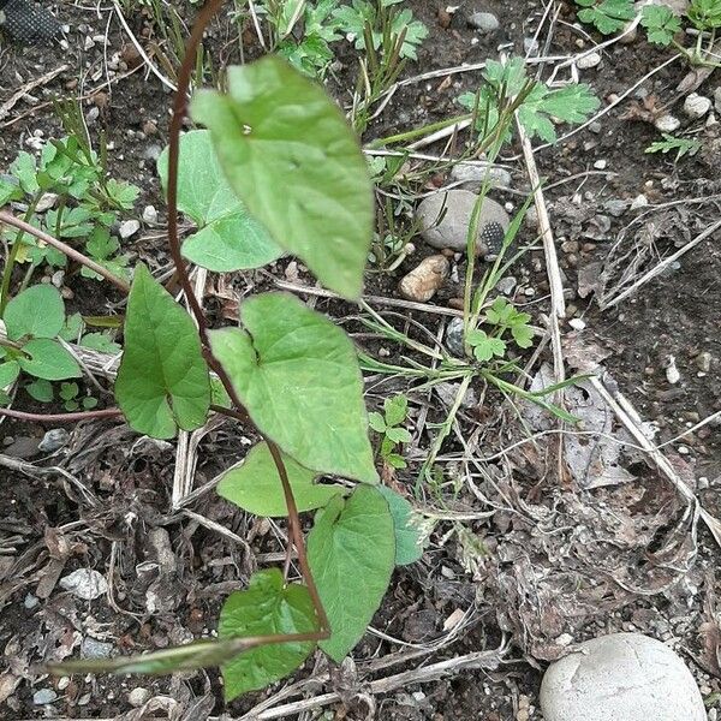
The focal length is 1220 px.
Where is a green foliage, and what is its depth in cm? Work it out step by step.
Location: (293, 167)
Edges: (236, 69), (361, 285)
Apparent size = sqrt((361 - 236)**2 + (285 - 69)**2) = 250 px
Real size ~ 6.3 cm
Distance from the camera = focal length * real size / apparent size = 1220 * 6.3 / 250 = 30.7 cm
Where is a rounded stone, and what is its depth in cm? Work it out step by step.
Location: (620, 683)
Edges: (542, 683), (696, 685)
Apparent size = sqrt((696 - 542)**2 + (685 - 683)**2) = 154 px
Real size ~ 6.0 cm
Distance from the camera = focal length * real size / apparent size = 1220 * 6.0 / 154 = 47.5 cm
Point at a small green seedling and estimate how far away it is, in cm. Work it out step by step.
Location: (532, 101)
Edges: (460, 95), (595, 109)
Apparent size = sqrt((595 - 460)**2 + (109 - 95)**2) = 136 px
Real size ~ 6.0 cm
Distance from the camera = focal length * real size / apparent size = 1220 * 6.0 / 136 = 53.8 cm
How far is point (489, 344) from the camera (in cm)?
52.5
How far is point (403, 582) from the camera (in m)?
0.51
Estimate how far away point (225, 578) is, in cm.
49.8
